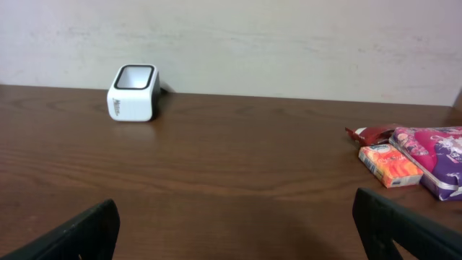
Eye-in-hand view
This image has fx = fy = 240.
Operator: Which way, and how far, should the hand shift sideways to be centered on the small orange box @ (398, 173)?
Robot: I'd say 0.245 metres right.
Operator: In the approach direction, what's the distance between the fingertips and the small orange box?
Robot: The small orange box is 0.209 metres ahead.
